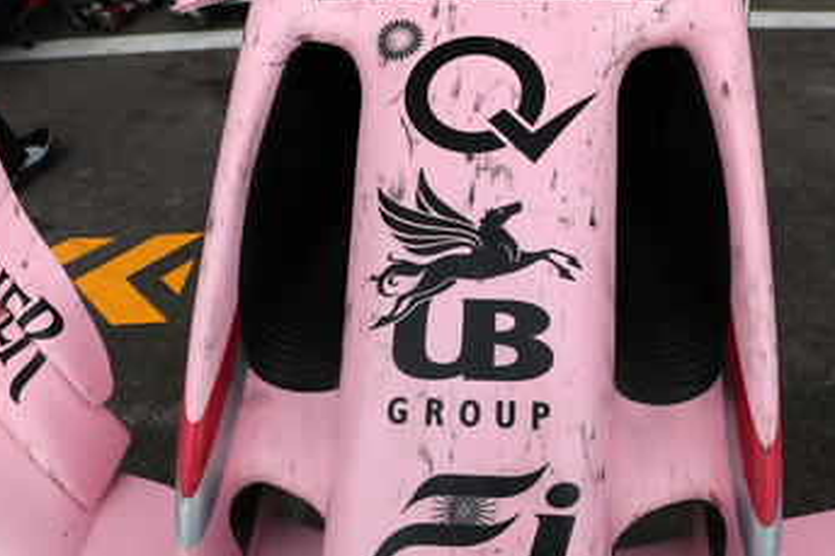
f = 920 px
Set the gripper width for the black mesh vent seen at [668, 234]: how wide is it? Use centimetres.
8.2
